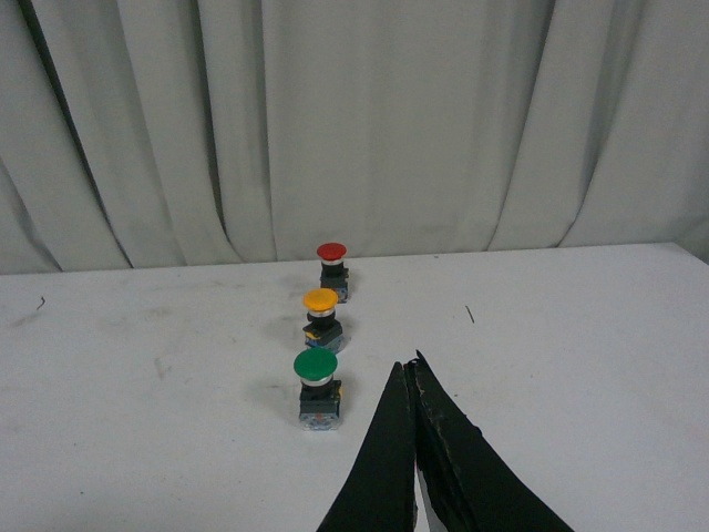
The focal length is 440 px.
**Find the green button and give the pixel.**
(x=317, y=388)

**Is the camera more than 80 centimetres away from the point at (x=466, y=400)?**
no

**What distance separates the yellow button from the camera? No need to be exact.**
I'd estimate 47 centimetres.

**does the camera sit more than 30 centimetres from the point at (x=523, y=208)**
yes

